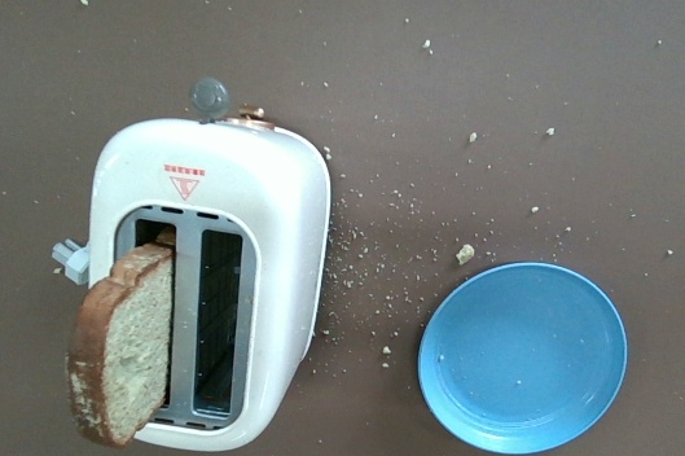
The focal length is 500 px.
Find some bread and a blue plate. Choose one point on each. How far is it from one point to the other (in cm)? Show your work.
Bread: at (119, 349), depth ≈ 26.5 cm
Blue plate: at (522, 358), depth ≈ 49.4 cm
Difference across the image ≈ 27.8 cm
Depth difference = 49.4 - 26.5 = 22.9 cm
Total distance = sqrt(difference across the image^2 + depth difference^2) = sqrt(27.8^2 + 22.9^2) = 36.0 cm
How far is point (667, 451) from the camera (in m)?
0.527
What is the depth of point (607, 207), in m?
0.456
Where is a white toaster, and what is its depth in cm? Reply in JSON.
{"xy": [237, 183], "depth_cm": 29.3}
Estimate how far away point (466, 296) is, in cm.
46.7
